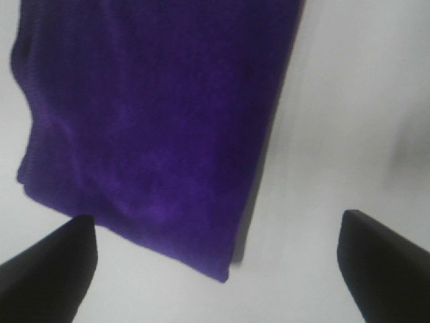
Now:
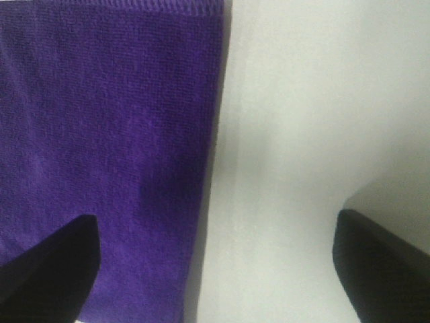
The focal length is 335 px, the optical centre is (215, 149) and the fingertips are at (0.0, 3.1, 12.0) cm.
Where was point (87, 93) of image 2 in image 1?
[177, 51]
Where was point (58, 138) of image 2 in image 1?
[146, 90]
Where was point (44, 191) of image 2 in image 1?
[126, 134]
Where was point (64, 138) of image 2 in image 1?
[152, 89]
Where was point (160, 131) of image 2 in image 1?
[237, 82]
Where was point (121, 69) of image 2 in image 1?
[211, 30]
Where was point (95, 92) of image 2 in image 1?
[185, 50]
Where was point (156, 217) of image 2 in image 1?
[224, 155]
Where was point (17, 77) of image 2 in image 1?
[117, 37]
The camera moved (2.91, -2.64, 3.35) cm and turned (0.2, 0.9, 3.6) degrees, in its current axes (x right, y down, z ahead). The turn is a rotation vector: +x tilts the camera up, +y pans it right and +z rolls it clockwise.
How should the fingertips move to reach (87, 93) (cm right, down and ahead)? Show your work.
Same point in image 1: (177, 51)
Lens distortion: small
Corrected for the turn = (177, 51) rotated by (-0.2, -0.9, -3.6) degrees = (166, 55)
Parallax in x = 166 - 87 = 79 px
Pixels from centre = 166 - 215 = -49 px
Depth = (focal length * move right - pixels from centre * move ahead) / parallax = (335 * 2.91 - (-49) * 3.35) / 79 = (974.85 - (-164.15)) / 79 = 1139 / 79 = 14.4 cm
Right of the camera = (x - centre x) * depth / focal length = (87 - 215) * 14.4 / 335 = -5.5 cm
Down from the camera = (y - centre y) * depth / focal length = (93 - 149) * 14.4 / 335 = -2.4 cm
From the fingertips = (right, down, depth) - fingertips = (-5.5, -2.4, 14.4) - (0.0, 3.1, 12.0) = (-5.5, -5.5, 2.4) cm
Between the fingers? no
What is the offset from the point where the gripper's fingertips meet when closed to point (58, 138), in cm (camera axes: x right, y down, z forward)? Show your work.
Same point in image 1: (146, 90)
Lens distortion: small
Corrected for the turn = (146, 90) rotated by (-0.2, -0.9, -3.6) degrees = (137, 96)
Parallax in x = 137 - 58 = 79 px
Pixels from centre = 137 - 215 = -78 px
Depth = (focal length * move right - pixels from centre * move ahead) / parallax = (335 * 2.91 - (-78) * 3.35) / 79 = (974.85 - (-261.3)) / 79 = 1236.15 / 79 = 15.6 cm
Right of the camera: about -7.2 cm
Down from the camera: about -0.5 cm
From the fingertips = (right, down, depth) - fingertips = (-7.2, -0.5, 15.6) - (0.0, 3.1, 12.0) = (-7.2, -3.6, 3.6) cm
Between the fingers? no
